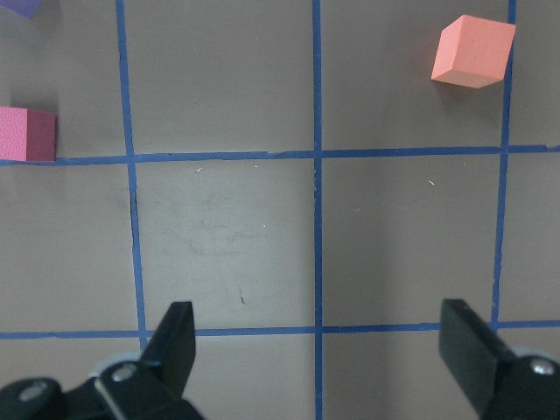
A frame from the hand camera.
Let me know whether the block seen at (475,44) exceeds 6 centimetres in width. Yes.
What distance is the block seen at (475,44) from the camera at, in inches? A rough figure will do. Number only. 18
